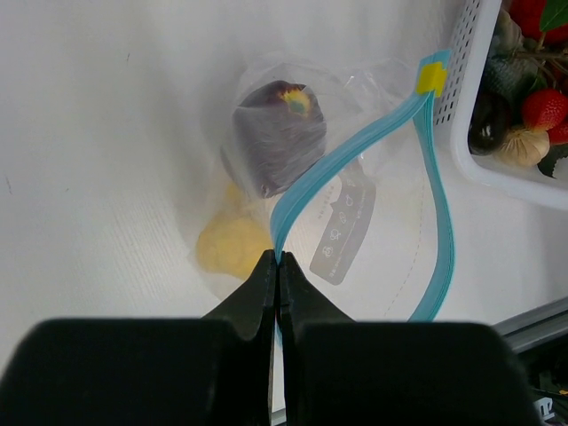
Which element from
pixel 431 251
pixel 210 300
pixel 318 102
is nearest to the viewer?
pixel 318 102

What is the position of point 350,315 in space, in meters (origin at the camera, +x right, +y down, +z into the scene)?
(0.073, 0.111, 0.388)

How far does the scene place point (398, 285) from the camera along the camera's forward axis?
39.2 centimetres

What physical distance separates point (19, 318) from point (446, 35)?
1.657 feet

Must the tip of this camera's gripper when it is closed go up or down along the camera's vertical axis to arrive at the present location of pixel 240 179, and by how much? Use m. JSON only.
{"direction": "up", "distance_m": 0.053}

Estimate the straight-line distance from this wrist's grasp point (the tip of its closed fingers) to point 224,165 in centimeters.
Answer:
20.6

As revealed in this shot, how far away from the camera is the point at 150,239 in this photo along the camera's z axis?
334 mm

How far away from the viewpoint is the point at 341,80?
0.340m

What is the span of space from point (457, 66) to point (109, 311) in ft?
1.275

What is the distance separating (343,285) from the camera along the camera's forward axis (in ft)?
1.247

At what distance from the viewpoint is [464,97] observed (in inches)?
10.17

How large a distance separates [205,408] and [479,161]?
0.386 meters

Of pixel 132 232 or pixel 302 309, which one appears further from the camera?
pixel 132 232

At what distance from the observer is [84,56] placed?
0.973 ft

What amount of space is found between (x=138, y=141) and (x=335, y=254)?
226 mm

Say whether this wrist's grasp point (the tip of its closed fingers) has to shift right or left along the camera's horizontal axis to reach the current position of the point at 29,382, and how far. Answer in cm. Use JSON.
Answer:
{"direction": "left", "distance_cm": 2.0}

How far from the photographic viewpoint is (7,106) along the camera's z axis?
0.293 metres

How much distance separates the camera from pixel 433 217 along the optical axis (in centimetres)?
38.6

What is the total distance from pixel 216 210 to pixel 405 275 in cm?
22.2

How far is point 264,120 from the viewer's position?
28.6 centimetres

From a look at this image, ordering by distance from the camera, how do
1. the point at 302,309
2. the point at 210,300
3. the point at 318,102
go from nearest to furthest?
the point at 302,309, the point at 318,102, the point at 210,300

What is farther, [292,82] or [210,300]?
[210,300]

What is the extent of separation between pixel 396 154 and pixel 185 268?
24.7cm

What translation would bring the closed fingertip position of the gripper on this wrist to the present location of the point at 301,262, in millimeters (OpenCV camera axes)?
(19, 29, 216)

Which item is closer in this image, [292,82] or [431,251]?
[292,82]

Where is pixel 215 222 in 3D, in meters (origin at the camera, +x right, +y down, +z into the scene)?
(-0.069, 0.006, 0.341)

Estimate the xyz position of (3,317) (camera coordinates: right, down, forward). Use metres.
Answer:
(-0.265, 0.095, 0.322)
